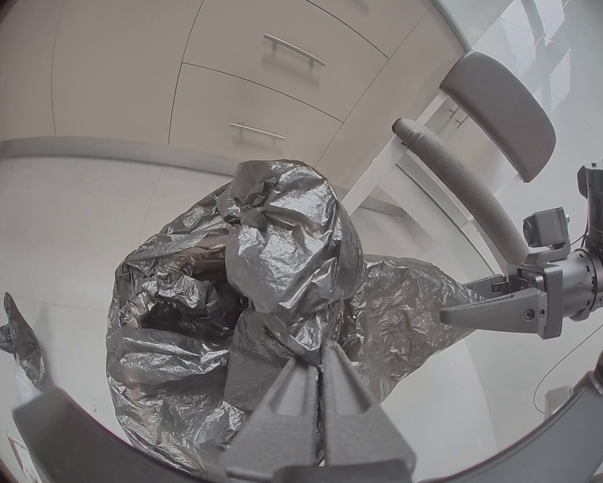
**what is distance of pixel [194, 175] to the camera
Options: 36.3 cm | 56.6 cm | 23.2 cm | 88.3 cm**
56.6 cm

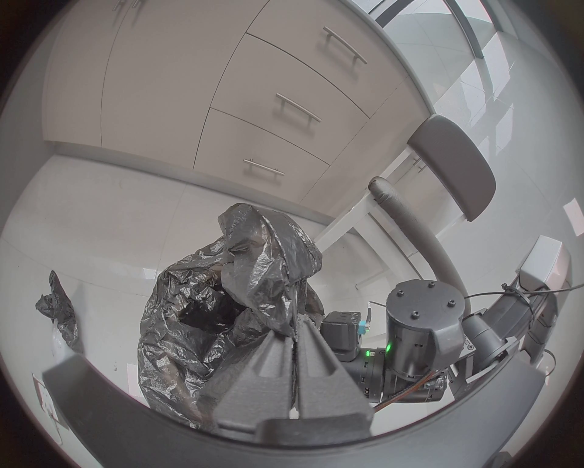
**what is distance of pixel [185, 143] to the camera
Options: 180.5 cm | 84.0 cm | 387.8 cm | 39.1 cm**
39.1 cm

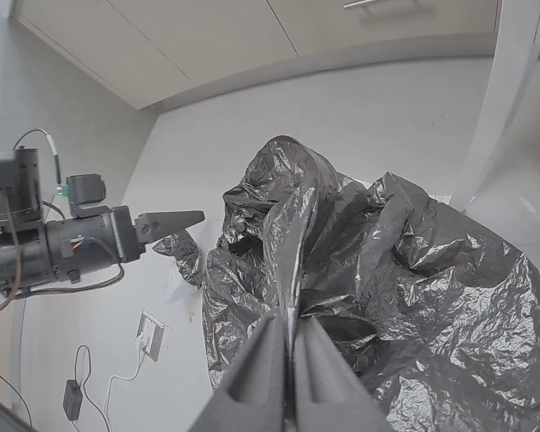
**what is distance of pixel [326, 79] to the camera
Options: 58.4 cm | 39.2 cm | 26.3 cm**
58.4 cm

